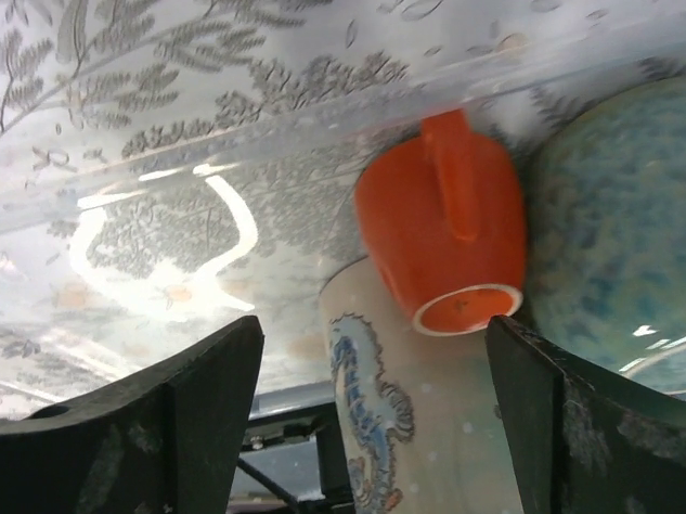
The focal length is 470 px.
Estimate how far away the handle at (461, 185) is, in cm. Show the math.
True span: about 4.0 cm
Opposite edges: (441, 114), (476, 238)
Apparent span = sqrt((476 - 441)^2 + (238 - 114)^2) = 129 px
Distance = focal length * true span / apparent span = 470 * 4.0 / 129 = 14.6 cm
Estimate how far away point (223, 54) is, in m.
0.131
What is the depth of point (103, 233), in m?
0.183
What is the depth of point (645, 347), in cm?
13.7
